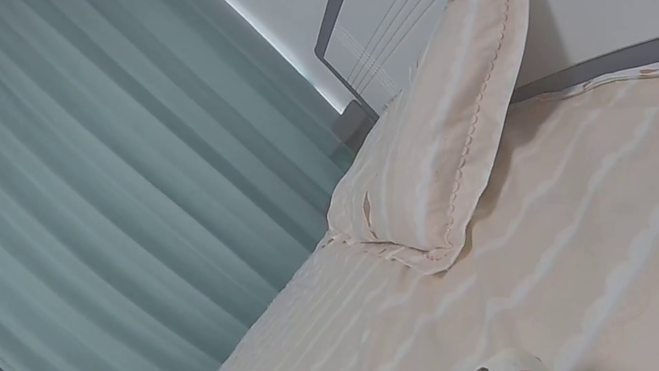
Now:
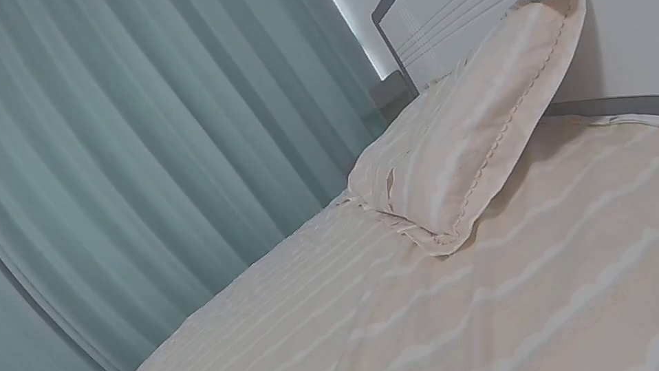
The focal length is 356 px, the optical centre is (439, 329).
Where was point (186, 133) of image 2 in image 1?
[159, 210]
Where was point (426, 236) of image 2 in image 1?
[418, 255]
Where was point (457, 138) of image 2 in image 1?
[426, 141]
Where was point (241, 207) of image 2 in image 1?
[230, 271]
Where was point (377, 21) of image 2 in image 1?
[322, 55]
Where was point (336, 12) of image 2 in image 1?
[281, 58]
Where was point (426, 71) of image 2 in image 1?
[381, 92]
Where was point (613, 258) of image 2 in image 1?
[640, 225]
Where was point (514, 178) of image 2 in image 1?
[498, 171]
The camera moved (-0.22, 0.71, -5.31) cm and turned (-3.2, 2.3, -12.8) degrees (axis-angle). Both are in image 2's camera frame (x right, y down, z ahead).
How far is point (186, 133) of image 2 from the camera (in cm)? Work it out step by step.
In image 1: (159, 210)
Lens distortion: too large to triangulate
Estimated depth ≈ 107.8 cm
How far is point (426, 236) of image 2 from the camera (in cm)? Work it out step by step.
In image 1: (418, 255)
Lens distortion: small
Corrected for the turn = (418, 255) rotated by (3.2, -2.3, 12.8) degrees = (423, 229)
Disparity in y = 229 - 236 = -7 px, too small to triangulate
Estimated depth ≈ 46.2 cm
